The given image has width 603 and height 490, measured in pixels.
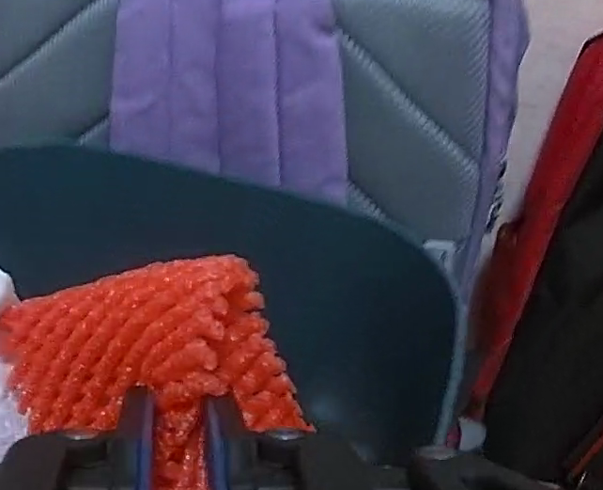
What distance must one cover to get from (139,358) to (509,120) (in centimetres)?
26.5

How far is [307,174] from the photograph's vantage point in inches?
12.80

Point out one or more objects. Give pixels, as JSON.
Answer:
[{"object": "red foam fruit net", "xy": [155, 342]}]

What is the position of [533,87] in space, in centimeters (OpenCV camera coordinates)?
(17.0, -11.0, 47.6)

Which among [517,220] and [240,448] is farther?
[517,220]

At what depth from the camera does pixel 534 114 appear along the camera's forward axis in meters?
0.484

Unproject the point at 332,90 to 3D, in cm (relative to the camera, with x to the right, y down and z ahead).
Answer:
(1.5, -6.8, 30.8)

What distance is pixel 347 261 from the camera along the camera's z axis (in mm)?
281

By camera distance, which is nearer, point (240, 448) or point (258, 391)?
point (240, 448)

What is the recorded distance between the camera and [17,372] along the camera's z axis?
162 mm

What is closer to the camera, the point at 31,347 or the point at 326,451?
the point at 326,451

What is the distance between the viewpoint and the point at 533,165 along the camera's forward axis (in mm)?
498

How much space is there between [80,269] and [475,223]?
208 mm

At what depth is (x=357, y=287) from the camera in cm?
28.2

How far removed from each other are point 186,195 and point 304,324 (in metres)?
0.075

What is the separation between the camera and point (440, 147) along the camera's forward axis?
0.342 m

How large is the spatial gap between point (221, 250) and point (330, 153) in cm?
6.7

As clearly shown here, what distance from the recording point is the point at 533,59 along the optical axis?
467 millimetres
